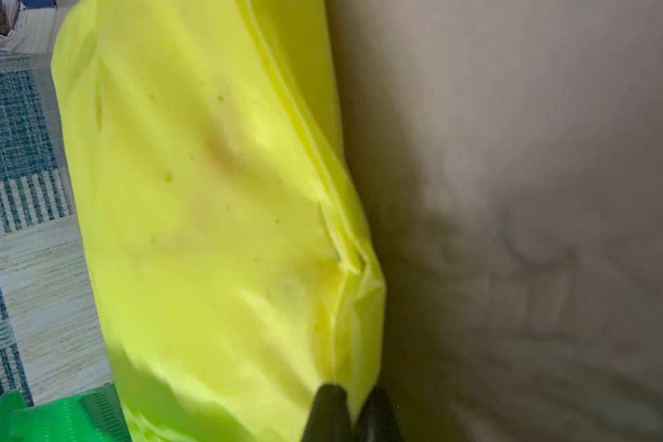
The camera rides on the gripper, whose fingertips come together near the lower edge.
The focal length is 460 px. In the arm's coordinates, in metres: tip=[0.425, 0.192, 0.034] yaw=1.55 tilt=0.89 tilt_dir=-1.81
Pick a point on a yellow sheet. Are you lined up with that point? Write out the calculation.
Yellow sheet: at (232, 264)
Where the gripper would land if it went straight down: (416, 374)
Offset right in the picture ≈ -0.045 m
Offset up in the picture ≈ 0.015 m
Picture right, in the arm's axes = (cos(yaw), sin(yaw)) = (cos(1.55), sin(1.55)) = (0.021, 1.000)
Picture up, in the arm's axes = (-sin(yaw), cos(yaw)) = (-1.000, 0.021)
Move = offset right · picture right + offset up · picture up = -0.045 · (0.021, 1.000) + 0.015 · (-1.000, 0.021) = (-0.016, -0.045) m
Target = tip + move = (0.425, 0.192) + (-0.016, -0.045) = (0.409, 0.147) m
Length of the move = √((-0.016)² + (-0.045)²) = 0.048 m
Lined up (within 0.02 m)? 0.048 ≥ 0.02, so no
